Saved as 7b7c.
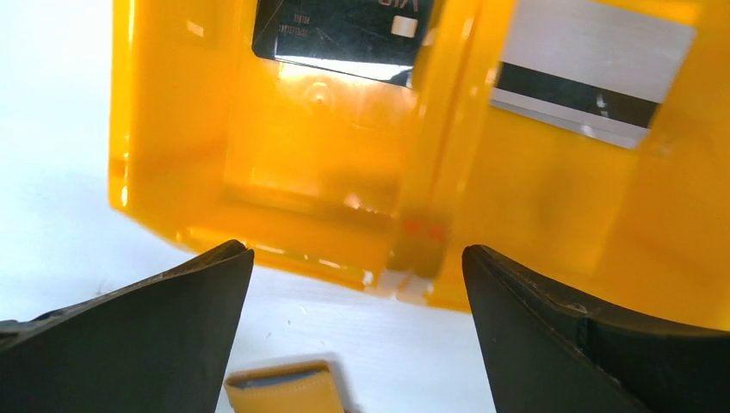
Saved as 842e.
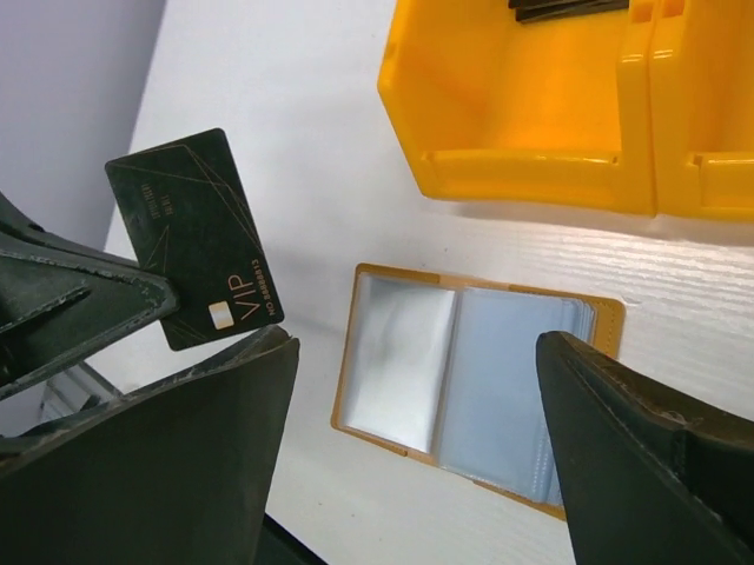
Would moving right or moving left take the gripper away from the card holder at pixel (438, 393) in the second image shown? left
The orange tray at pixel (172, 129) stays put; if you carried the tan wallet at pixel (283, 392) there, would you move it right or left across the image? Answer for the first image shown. left
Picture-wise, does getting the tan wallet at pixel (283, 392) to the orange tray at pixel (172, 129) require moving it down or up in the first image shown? up
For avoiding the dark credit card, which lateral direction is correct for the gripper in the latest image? right
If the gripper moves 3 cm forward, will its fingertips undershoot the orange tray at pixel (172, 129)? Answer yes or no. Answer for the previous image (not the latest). yes
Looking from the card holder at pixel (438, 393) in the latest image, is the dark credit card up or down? up
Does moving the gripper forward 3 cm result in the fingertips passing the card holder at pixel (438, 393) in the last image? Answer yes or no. no
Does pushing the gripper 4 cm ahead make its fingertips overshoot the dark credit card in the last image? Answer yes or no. no
